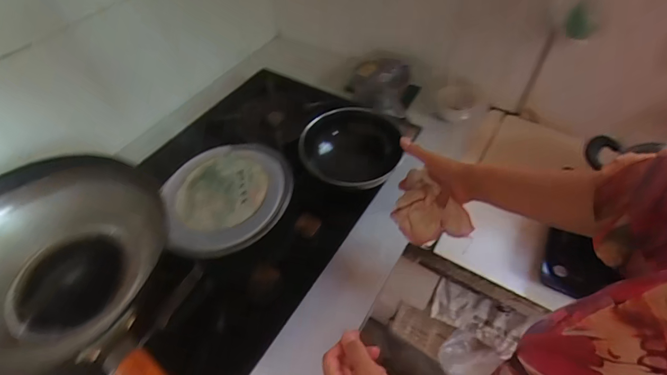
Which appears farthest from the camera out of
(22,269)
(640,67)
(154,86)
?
(154,86)

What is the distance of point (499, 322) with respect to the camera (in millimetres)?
921

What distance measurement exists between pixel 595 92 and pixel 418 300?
68.3 centimetres

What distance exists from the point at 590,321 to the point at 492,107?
2.513ft

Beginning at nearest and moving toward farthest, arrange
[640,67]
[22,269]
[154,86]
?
[22,269]
[640,67]
[154,86]

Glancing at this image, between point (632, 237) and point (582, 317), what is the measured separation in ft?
0.499

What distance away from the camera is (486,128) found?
37.60 inches

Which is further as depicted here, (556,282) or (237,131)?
(237,131)

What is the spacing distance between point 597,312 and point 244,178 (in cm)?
52.1

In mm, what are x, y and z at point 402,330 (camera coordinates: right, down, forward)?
(244, 505, 1251)

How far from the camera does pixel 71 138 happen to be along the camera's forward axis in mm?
822

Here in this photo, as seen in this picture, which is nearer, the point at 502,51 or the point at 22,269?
the point at 22,269

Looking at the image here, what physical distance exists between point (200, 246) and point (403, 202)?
329mm

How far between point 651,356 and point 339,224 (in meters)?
0.448

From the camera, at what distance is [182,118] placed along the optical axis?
1442 millimetres

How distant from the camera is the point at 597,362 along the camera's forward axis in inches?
10.07

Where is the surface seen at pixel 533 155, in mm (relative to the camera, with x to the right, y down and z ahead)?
(525, -83, 931)

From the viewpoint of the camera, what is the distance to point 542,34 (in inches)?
29.73

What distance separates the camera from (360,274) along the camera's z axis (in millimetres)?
659

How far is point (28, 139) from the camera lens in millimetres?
780

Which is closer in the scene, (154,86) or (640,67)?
(640,67)

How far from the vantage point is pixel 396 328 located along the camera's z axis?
49.97 inches

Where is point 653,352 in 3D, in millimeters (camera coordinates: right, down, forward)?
(205, 106, 228)
